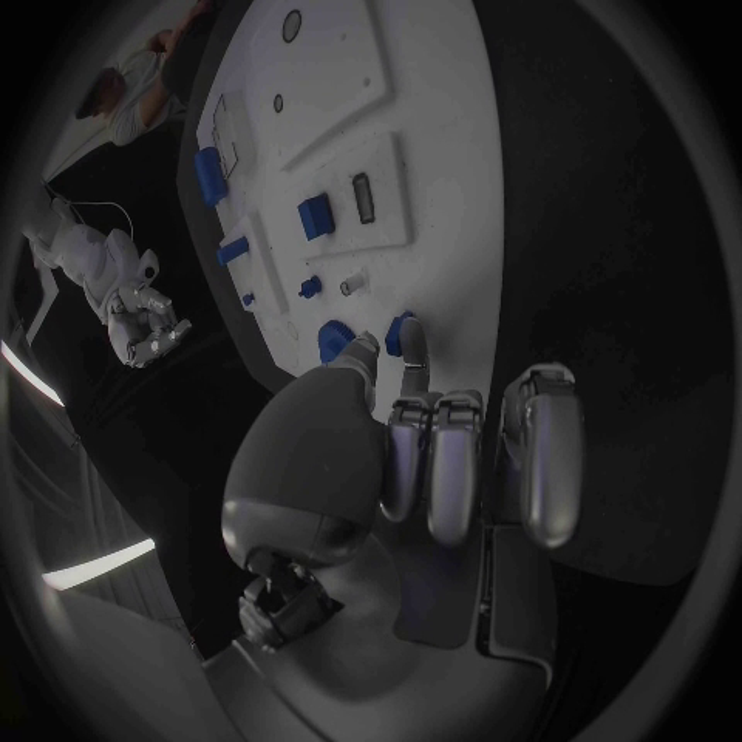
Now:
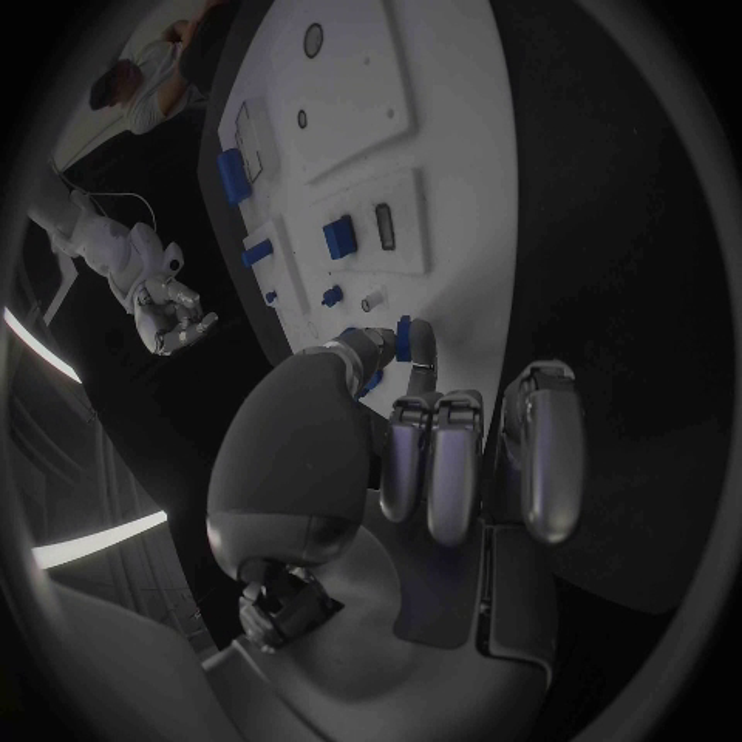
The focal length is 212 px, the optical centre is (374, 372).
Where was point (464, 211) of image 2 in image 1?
[446, 170]
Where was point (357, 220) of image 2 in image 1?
[334, 196]
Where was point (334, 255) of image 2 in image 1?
[310, 236]
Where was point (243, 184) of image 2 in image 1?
[219, 182]
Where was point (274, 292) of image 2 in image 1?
[251, 295]
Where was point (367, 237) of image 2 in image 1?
[344, 213]
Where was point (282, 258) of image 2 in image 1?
[258, 257]
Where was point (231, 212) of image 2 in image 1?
[208, 216]
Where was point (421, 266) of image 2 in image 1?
[403, 236]
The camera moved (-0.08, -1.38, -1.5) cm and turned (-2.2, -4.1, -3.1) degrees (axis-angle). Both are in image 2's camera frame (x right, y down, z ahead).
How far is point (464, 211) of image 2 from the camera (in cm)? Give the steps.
In image 1: (446, 170)
Lens distortion: too large to triangulate
Estimated depth: about 9.2 cm
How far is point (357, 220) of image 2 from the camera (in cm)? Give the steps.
In image 1: (334, 196)
Lens distortion: too large to triangulate
Estimated depth: about 13.4 cm
